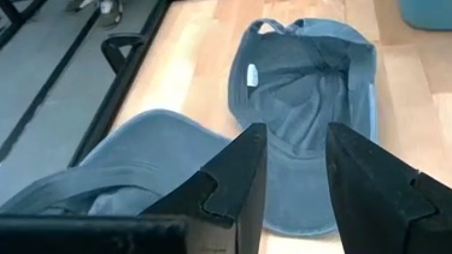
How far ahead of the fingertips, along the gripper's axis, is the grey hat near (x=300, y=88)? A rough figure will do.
Roughly 38 cm.
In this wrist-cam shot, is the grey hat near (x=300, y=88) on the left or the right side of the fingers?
Right.
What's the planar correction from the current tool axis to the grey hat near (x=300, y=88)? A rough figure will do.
Right by 4 cm and down by 14 cm.
